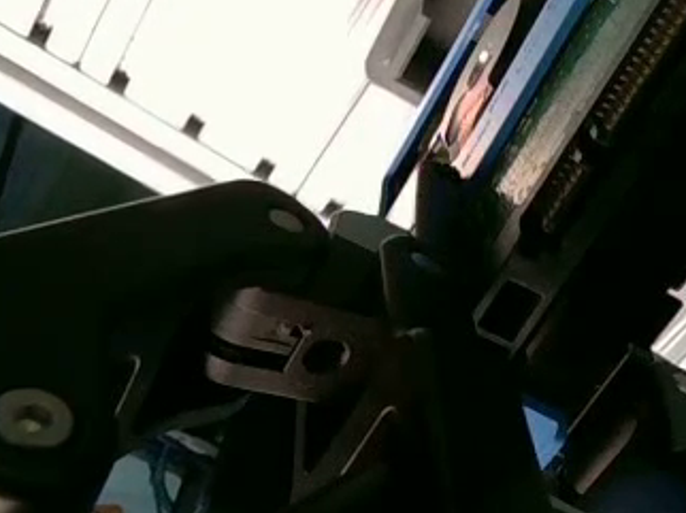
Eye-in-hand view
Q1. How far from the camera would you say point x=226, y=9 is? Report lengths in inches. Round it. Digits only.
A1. 16

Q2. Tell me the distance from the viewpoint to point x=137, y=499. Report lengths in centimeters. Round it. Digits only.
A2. 147

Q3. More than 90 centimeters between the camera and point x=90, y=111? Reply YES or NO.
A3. NO.

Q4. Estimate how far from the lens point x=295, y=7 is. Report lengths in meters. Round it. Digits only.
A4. 0.40

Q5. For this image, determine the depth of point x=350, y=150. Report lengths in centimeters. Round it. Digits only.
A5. 43

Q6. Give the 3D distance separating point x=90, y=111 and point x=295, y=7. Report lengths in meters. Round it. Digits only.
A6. 0.12

